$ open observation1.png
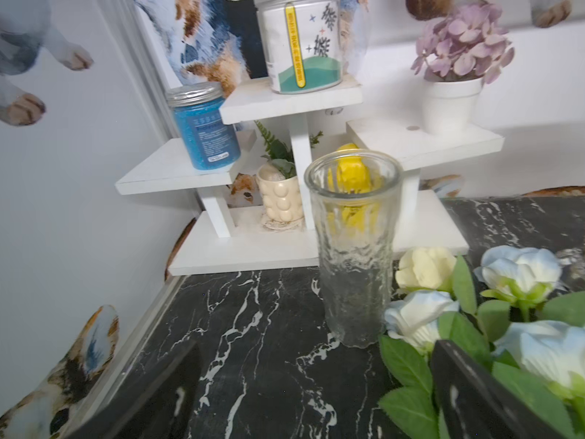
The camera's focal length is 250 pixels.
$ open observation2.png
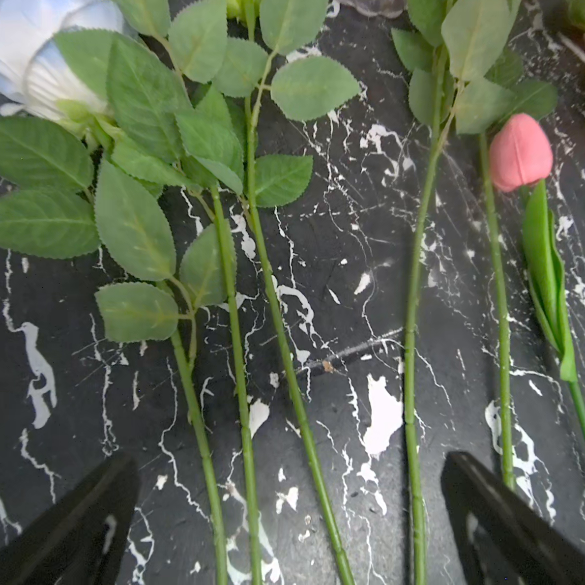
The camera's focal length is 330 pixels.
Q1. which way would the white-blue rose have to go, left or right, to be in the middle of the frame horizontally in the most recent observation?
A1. right

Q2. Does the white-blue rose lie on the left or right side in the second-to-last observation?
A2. right

